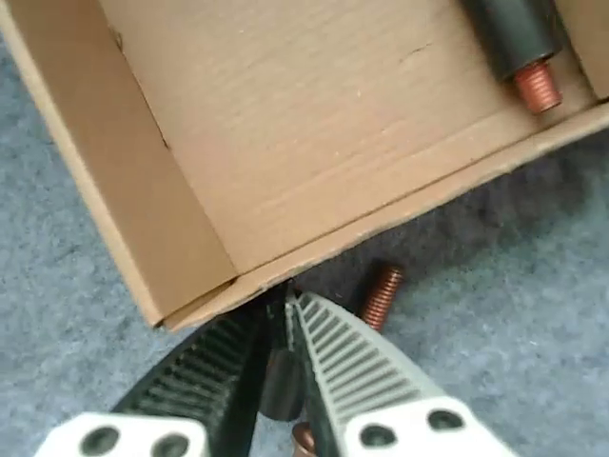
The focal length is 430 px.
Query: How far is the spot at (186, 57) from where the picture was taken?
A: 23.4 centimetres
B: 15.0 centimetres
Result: B
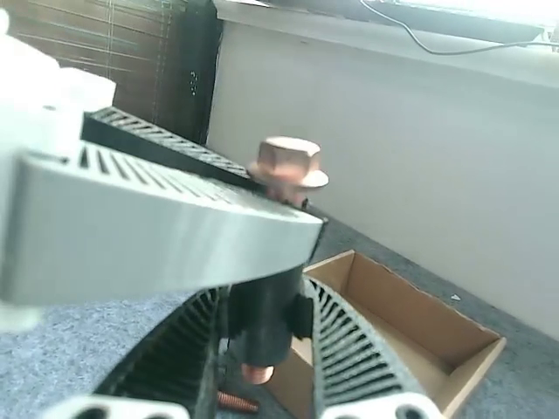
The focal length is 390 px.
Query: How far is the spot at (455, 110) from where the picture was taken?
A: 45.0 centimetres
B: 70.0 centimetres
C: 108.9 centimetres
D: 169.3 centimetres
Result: A
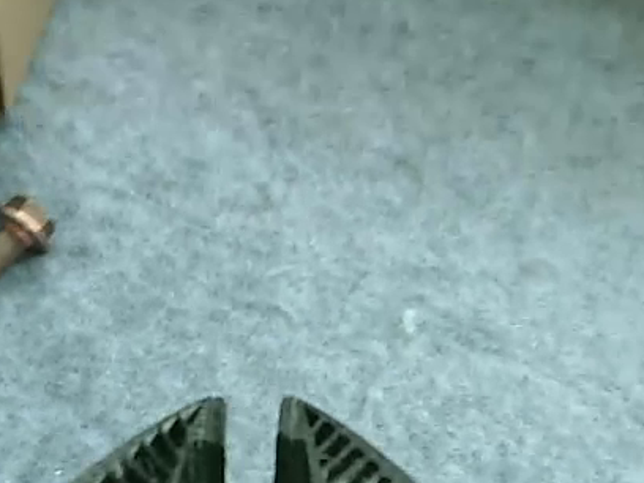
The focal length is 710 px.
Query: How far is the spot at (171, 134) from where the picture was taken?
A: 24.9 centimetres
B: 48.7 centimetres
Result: A
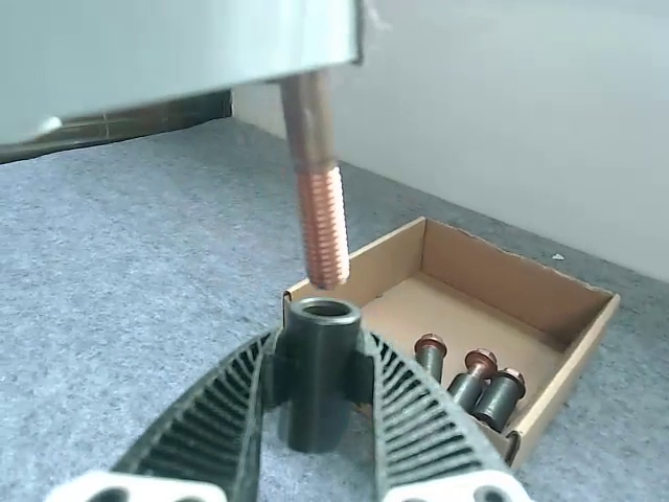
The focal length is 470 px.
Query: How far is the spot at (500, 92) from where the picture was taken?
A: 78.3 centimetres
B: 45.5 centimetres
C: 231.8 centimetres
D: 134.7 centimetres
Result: B
